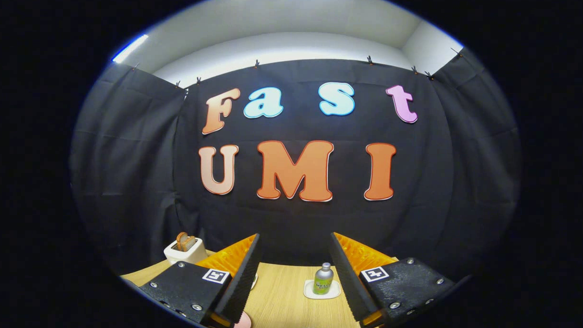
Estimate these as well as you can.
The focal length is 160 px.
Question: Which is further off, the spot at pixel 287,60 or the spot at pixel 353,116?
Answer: The spot at pixel 287,60.

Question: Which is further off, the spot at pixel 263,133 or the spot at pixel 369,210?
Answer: The spot at pixel 263,133.

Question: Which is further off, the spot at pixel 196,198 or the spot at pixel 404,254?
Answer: The spot at pixel 196,198.

